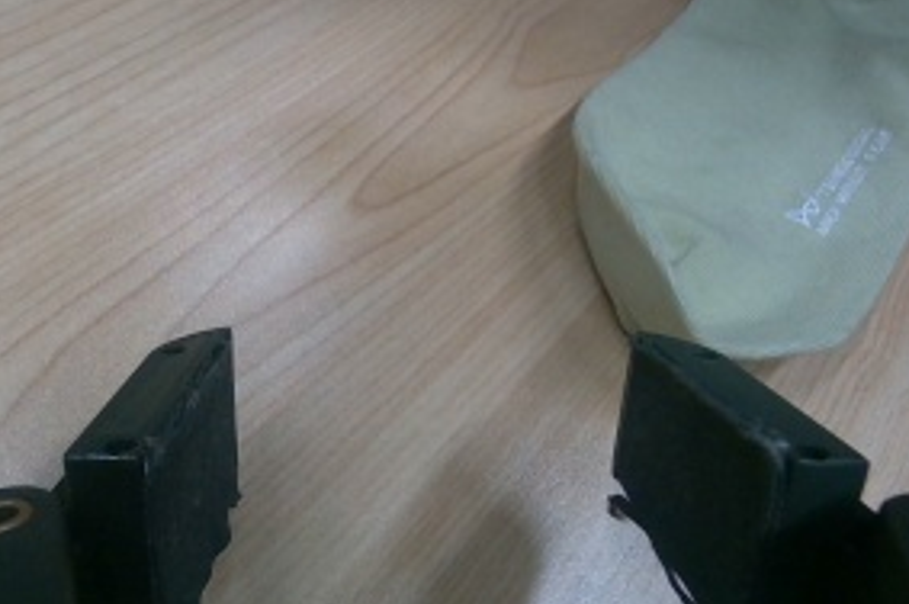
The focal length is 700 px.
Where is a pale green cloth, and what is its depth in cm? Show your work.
Position in the image: (766, 136)
Opposite edges: (639, 55), (899, 250)
Size in the image = √((899 - 639)² + (250 - 55)²) = 325 px
Physical size ≈ 7.7 cm
Distance = focal length × physical size / size in the image = 700 × 7.7 / 325 = 16.6 cm
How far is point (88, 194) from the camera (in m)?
0.130
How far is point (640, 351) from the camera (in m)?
0.090
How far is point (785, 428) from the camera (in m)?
0.070
